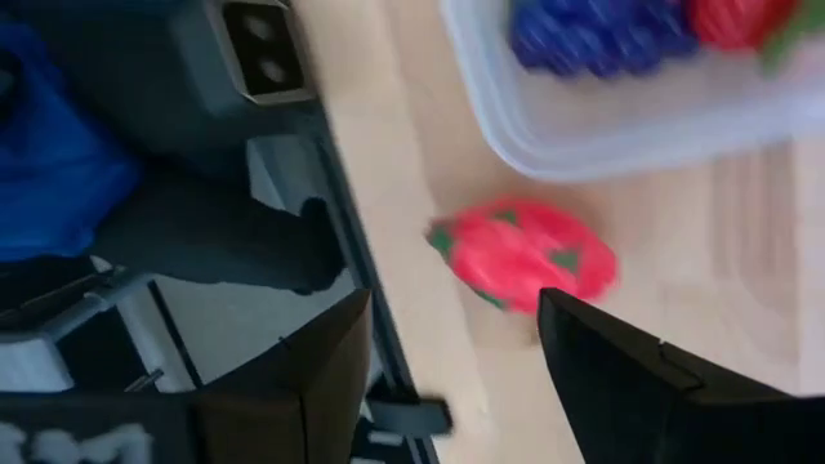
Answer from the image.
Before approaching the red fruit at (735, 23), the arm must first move 7.6 centimetres to the right and 7.0 centimetres up.
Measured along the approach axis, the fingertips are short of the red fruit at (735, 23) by 2.8 centimetres.
